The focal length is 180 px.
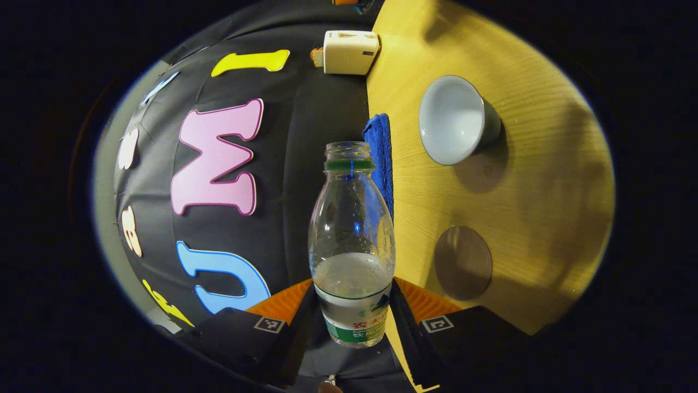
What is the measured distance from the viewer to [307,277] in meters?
0.456

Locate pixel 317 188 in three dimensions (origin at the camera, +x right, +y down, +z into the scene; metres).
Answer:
(-0.094, -0.036, 0.454)

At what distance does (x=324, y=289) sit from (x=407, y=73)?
38.4cm

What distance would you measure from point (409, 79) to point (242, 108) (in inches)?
17.23

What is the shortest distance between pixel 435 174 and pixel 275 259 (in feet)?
1.453

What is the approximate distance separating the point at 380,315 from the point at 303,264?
39.3 centimetres

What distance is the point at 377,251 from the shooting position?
100mm

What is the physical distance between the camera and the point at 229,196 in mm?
375

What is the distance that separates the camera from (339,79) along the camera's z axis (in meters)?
0.460

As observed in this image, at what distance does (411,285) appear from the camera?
116 millimetres

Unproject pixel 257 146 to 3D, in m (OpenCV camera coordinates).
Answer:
(-0.252, -0.161, 0.393)

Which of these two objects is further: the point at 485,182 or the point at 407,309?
the point at 485,182

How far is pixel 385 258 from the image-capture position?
10.3 cm

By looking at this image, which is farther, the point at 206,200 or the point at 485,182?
the point at 206,200

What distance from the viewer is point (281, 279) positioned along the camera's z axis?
1.412ft

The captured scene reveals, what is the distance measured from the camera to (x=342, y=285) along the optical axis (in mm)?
96

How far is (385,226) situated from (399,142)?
27.3cm

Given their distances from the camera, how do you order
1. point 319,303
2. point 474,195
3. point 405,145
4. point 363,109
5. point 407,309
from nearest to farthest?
point 407,309 < point 319,303 < point 474,195 < point 405,145 < point 363,109

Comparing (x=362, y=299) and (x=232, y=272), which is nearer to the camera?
(x=362, y=299)

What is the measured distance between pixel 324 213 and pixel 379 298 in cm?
7.4

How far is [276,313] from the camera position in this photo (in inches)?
2.95

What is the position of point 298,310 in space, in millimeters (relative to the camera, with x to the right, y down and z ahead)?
(-34, 76, 84)

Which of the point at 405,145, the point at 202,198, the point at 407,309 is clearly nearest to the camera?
the point at 407,309
